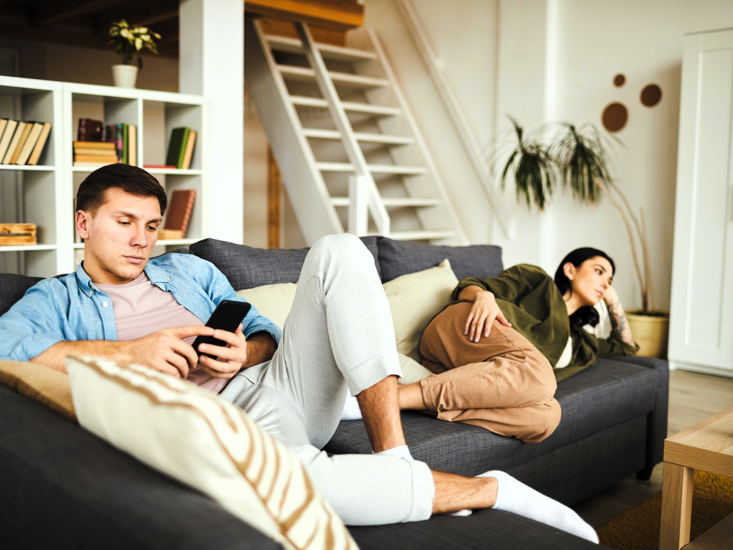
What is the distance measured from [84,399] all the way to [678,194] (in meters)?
3.78

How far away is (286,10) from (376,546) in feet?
13.5

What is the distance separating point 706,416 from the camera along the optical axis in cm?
308

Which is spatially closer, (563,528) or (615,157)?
(563,528)

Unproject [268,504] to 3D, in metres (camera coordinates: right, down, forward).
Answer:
(-0.11, 0.27, 0.79)

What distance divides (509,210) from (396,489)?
3949 millimetres

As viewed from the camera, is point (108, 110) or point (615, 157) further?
point (615, 157)

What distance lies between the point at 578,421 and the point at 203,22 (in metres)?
2.89

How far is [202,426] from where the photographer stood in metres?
0.73

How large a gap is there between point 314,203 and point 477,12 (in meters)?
1.96

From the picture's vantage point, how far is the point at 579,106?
15.1ft

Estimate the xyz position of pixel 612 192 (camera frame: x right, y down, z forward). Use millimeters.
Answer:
(1650, -553, 4509)

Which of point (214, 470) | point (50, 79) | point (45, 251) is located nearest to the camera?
point (214, 470)

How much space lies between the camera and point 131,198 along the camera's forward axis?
1.57 meters

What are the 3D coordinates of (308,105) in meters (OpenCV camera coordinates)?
(-0.43, -1.27, 5.05)

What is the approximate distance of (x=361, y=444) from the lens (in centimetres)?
159

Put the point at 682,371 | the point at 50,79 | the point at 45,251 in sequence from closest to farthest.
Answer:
the point at 45,251, the point at 682,371, the point at 50,79

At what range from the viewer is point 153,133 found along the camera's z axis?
6.34 meters

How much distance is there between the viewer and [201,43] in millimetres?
3694

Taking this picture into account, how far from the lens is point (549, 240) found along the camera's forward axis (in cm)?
477

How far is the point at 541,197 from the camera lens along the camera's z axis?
441 cm

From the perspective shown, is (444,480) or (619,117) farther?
(619,117)

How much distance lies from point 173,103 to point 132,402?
3.24 meters
